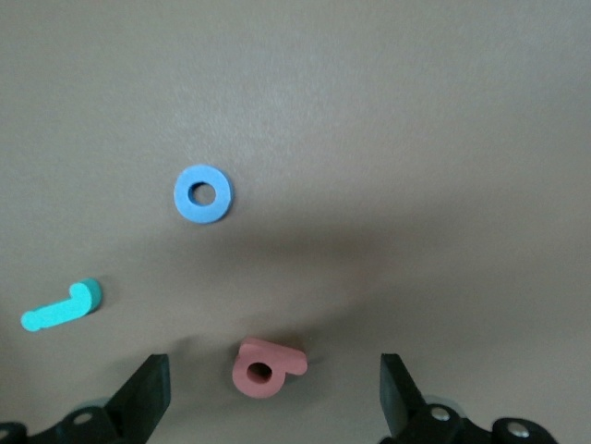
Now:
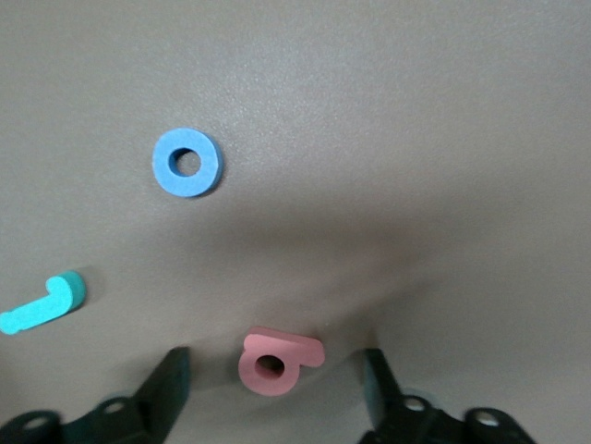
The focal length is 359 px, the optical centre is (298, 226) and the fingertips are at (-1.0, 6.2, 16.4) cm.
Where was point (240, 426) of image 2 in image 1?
[229, 424]
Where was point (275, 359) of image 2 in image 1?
[264, 366]
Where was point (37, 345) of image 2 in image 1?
[53, 342]
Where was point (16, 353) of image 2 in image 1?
[34, 348]
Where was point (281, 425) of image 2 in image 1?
[264, 423]
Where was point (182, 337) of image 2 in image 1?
[184, 342]
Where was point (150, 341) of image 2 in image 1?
[154, 344]
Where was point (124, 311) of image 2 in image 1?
[134, 316]
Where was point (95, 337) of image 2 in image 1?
[106, 338]
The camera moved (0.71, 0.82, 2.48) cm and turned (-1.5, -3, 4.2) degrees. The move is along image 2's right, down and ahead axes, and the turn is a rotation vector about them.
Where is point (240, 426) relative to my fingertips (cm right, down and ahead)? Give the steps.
Match in image 1: (229, 424)
Lens distortion: small
Without the rotation = (229, 424) rotated by (1.5, 3, -4.2) degrees = (263, 414)
Shift in x = 263 − 240 = 23 px
Pixels from centre = 263 − 298 = -35 px
Depth = (focal length × move right − pixels from centre × move ahead) / shift = (359 × 0.71 − (-35) × 2.48) / 23 = (254.89 − (-86.8)) / 23 = 341.69 / 23 = 14.9 cm
Right of the camera = (x − centre x) × depth / focal length = (240 − 298) × 14.9 / 359 = -2.4 cm
Down from the camera = (y − centre y) × depth / focal length = (426 − 226) × 14.9 / 359 = 8.3 cm
From the fingertips = (right, down, depth) − fingertips = (-2.4, 8.3, 14.9) − (-1.0, 6.2, 16.4) = (-1.4, 2.1, -1.5) cm
Between the fingers? no
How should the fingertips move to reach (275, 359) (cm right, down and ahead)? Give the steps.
Match in image 1: (264, 366)
Lens distortion: small
Without the rotation = (264, 366) rotated by (1.5, 3, -4.2) degrees = (293, 356)
Shift in x = 293 − 275 = 18 px
Pixels from centre = 293 − 298 = -5 px
Depth = (focal length × move right − pixels from centre × move ahead) / shift = (359 × 0.71 − (-5) × 2.48) / 18 = (254.89 − (-12.4)) / 18 = 267.29 / 18 = 14.8 cm
Right of the camera = (x − centre x) × depth / focal length = (275 − 298) × 14.8 / 359 = -0.9 cm
Down from the camera = (y − centre y) × depth / focal length = (359 − 226) × 14.8 / 359 = 5.5 cm
From the fingertips = (right, down, depth) − fingertips = (-0.9, 5.5, 14.8) − (-1.0, 6.2, 16.4) = (0.1, -0.7, -1.6) cm
Between the fingers? yes
